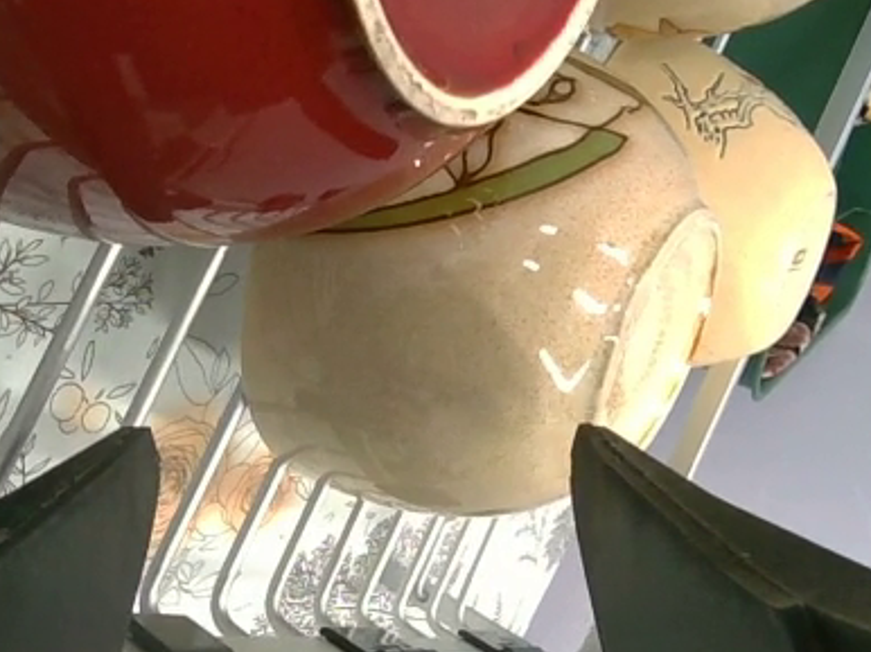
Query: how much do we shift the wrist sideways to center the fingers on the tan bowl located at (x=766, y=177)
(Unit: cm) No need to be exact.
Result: 11 centimetres to the right.
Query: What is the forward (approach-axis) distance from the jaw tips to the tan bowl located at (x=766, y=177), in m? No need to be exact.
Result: 0.11 metres.
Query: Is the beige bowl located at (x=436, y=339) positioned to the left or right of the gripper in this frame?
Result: Right.
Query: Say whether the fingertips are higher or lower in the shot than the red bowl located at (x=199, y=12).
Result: Lower.
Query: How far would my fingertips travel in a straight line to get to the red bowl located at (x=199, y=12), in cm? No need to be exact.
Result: 9 centimetres.
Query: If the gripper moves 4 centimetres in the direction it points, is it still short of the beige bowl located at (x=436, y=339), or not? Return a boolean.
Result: False
